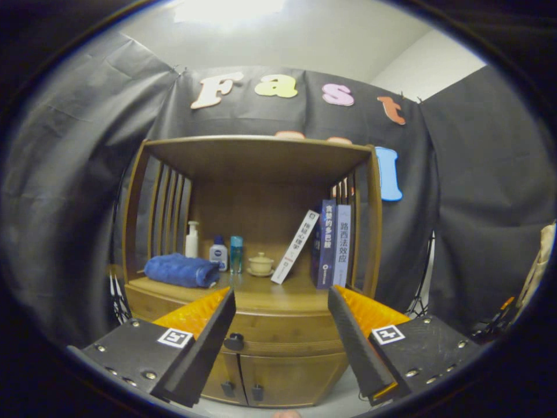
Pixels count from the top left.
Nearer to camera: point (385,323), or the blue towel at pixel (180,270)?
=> point (385,323)
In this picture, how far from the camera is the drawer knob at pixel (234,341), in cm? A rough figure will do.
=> 26
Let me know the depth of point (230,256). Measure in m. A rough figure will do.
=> 0.64
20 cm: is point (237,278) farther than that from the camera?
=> yes
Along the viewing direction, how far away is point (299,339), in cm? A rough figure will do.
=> 28
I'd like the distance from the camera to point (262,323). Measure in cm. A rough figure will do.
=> 29
